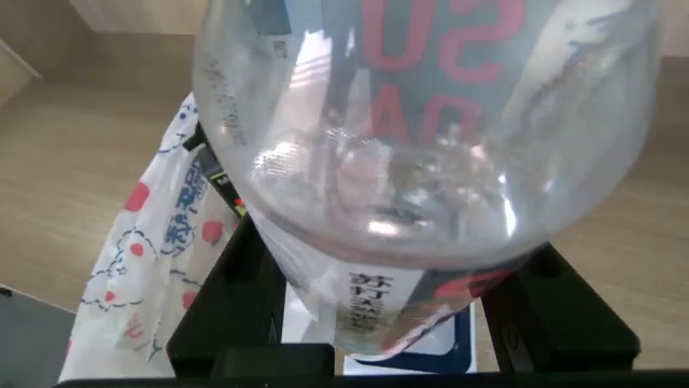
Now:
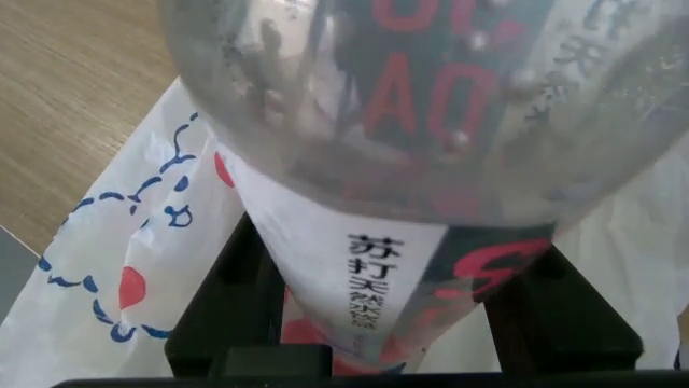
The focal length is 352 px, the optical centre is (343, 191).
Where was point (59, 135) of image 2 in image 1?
[69, 255]
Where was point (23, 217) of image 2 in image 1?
[62, 302]
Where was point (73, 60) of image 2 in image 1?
[65, 211]
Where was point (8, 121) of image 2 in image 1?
[39, 256]
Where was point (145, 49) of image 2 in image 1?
[104, 193]
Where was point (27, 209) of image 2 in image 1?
[63, 297]
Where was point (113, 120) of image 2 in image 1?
[96, 239]
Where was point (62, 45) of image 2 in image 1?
[57, 203]
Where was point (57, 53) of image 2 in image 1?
[55, 209]
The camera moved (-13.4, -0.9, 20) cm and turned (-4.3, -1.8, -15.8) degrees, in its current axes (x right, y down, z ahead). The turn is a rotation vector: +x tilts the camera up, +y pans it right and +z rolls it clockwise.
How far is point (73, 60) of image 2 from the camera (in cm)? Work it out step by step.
Same point in image 1: (65, 211)
Lens distortion: small
Without the rotation = (65, 211) rotated by (4.3, 1.8, 15.8) degrees = (89, 111)
Disparity in y = 111 - 60 = 51 px
Pixels from centre = 111 - 191 = -80 px
Depth = (focal length * move down - pixels from centre * move ahead) / disparity = (352 * (-0.9) - (-80) * 20) / 51 = (-316.8 - (-1600)) / 51 = 1283.2 / 51 = 25.2 cm
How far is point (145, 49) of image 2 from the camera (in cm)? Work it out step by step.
Same point in image 1: (104, 193)
Lens distortion: small
Without the rotation = (104, 193) rotated by (4.3, 1.8, 15.8) degrees = (130, 104)
Disparity in y = 104 - 49 = 55 px
Pixels from centre = 104 - 191 = -87 px
Depth = (focal length * move down - pixels from centre * move ahead) / disparity = (352 * (-0.9) - (-87) * 20) / 55 = (-316.8 - (-1740)) / 55 = 1423.2 / 55 = 25.9 cm
